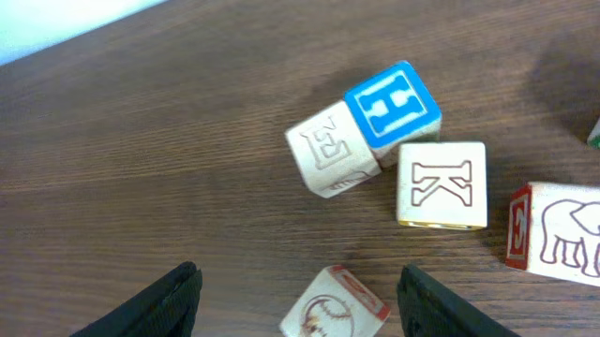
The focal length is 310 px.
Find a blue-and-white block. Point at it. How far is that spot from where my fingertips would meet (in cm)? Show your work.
Where the fingertips would meet: at (296, 279), depth ≈ 9.5 cm
Blue-and-white block: at (395, 110), depth ≈ 12.5 cm
Forward = object depth − fingertip depth = 12.5 − 9.5 = 3.0 cm
Right of the fingertips ≈ 4.0 cm
Down from the fingertips ≈ -5.8 cm
Straight-line distance = √(forward² + right² + down²) = √(3.0² + 4.0² + (-5.8)²) = 7.7 cm
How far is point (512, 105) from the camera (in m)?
0.138
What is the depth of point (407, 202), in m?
0.115
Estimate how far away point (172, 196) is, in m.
0.199
